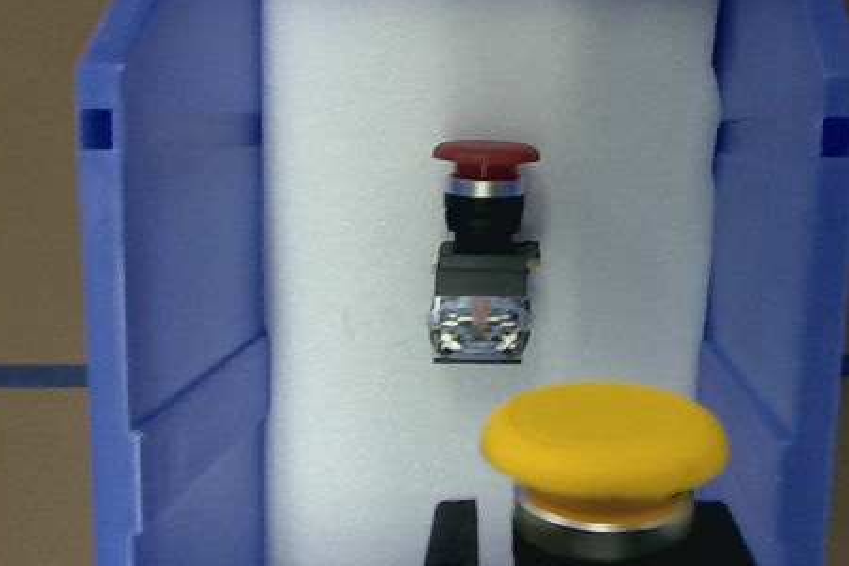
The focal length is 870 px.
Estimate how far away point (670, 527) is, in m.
0.144
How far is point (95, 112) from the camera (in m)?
0.234
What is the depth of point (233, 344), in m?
0.312
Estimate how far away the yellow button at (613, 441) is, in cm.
15.6
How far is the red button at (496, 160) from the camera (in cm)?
32.6
